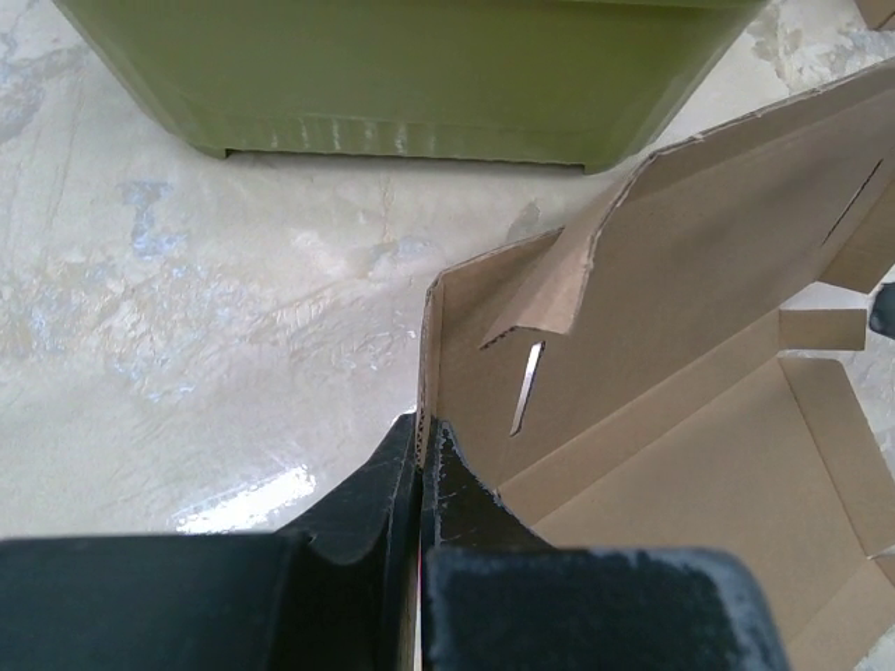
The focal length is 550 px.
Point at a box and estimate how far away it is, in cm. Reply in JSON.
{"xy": [576, 83], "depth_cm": 26.5}
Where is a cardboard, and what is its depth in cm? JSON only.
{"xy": [663, 429], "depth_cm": 28.6}
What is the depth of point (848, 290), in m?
0.32
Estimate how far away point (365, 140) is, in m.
0.32
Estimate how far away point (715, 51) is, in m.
0.25
